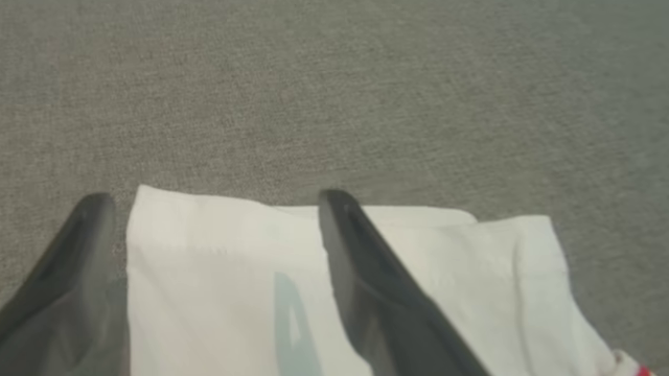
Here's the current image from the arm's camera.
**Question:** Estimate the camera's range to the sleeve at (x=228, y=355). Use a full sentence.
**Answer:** The range from the camera to the sleeve at (x=228, y=355) is 13.6 centimetres.

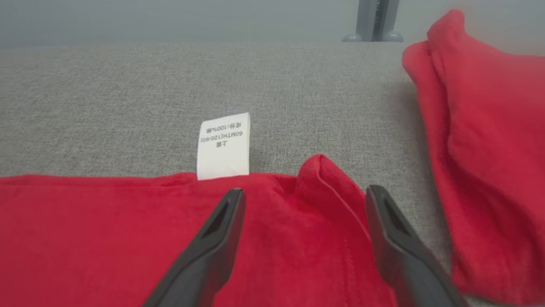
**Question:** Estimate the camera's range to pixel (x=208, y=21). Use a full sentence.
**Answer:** The range from the camera to pixel (x=208, y=21) is 58.1 centimetres.

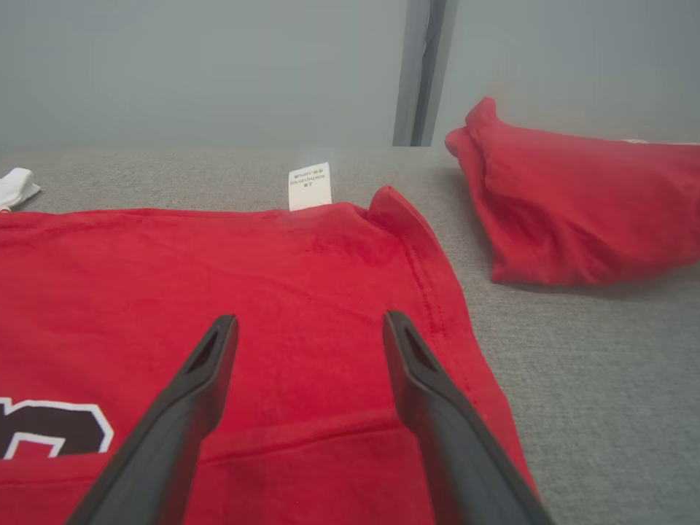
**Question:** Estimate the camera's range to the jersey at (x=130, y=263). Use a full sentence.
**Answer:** The range from the camera to the jersey at (x=130, y=263) is 18.0 centimetres.

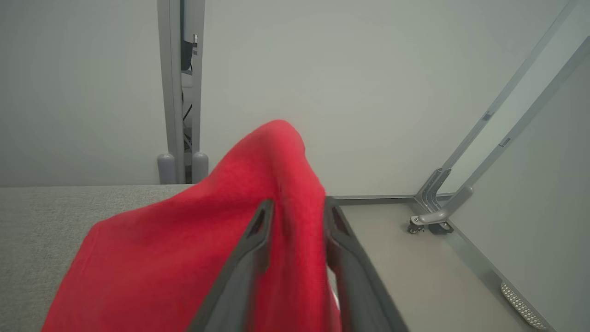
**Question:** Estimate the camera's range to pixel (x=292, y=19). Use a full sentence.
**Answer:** The range from the camera to pixel (x=292, y=19) is 44.2 centimetres.

